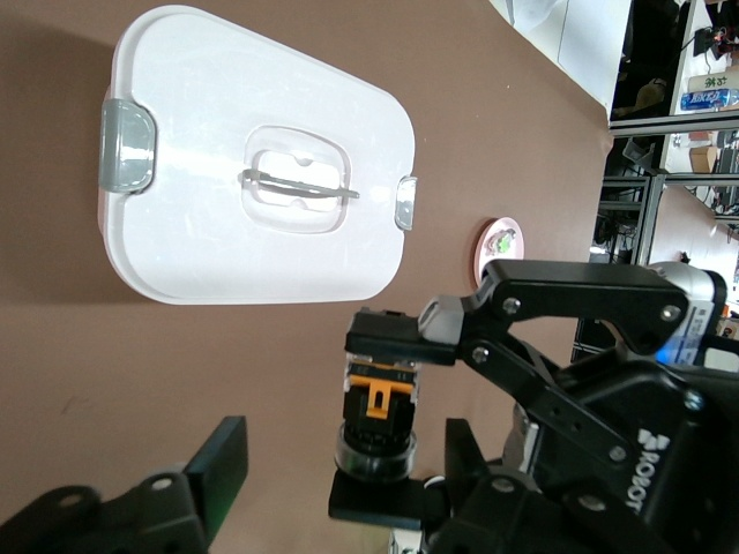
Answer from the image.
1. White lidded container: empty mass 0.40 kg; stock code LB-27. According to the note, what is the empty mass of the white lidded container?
The empty mass of the white lidded container is 0.40 kg.
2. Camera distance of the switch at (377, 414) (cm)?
18
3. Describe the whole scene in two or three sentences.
A white container with grey clips and a grey lid handle sits on a brown surface, near a small pale pink dish holding something with a green part. A black robot arm reaches in from the right, with a black and orange part at its gripper. Metal framing and cluttered shelves are visible in the background.
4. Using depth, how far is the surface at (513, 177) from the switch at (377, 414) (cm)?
91
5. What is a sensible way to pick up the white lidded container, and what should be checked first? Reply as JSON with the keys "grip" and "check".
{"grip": "support the body from both sides rather than lifting by the lid handle alone", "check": "that the grey side clips are fastened"}
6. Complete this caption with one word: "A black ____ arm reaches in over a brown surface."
Robot
